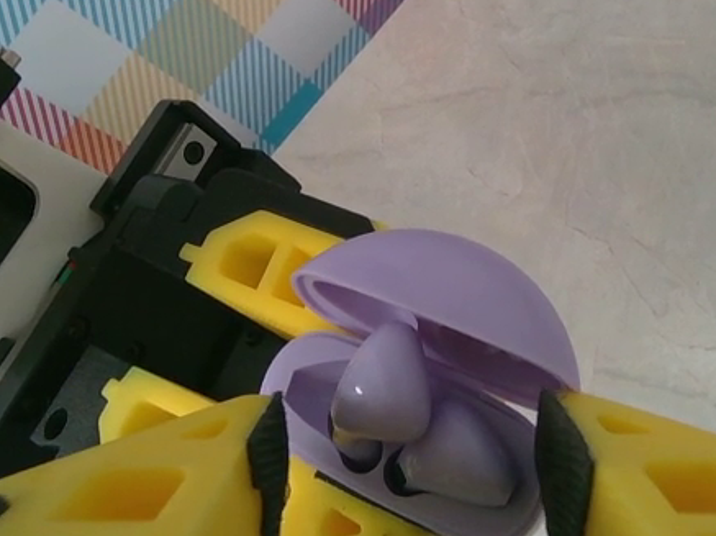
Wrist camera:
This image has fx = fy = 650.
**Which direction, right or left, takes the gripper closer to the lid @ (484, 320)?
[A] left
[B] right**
[B]

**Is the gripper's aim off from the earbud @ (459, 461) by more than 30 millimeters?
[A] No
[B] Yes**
[A]

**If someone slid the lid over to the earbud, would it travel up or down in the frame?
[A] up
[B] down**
[B]

